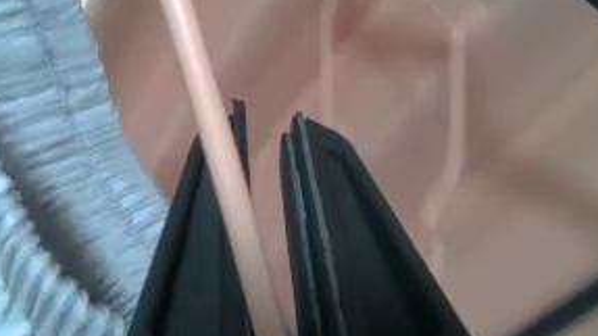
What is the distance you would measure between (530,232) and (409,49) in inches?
8.70

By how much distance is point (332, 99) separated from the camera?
0.73 metres

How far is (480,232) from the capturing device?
0.73 m

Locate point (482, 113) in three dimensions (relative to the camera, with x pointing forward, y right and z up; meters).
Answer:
(0.681, 0.176, 0.052)

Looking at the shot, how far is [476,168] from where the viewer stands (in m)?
0.71

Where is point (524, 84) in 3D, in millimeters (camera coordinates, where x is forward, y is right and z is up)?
(652, 206, 77)

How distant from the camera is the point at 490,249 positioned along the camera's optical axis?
73.2cm

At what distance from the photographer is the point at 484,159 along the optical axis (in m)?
0.70

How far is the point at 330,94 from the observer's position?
73.4 centimetres

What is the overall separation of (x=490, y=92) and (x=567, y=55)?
0.08 metres

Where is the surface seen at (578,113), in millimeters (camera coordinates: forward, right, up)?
(639, 248, 49)

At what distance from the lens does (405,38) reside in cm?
67.6

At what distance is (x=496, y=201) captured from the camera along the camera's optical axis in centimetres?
70.8

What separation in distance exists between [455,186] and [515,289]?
5.15 inches

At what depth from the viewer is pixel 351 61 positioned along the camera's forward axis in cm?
70.7

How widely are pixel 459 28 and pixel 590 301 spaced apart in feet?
0.97
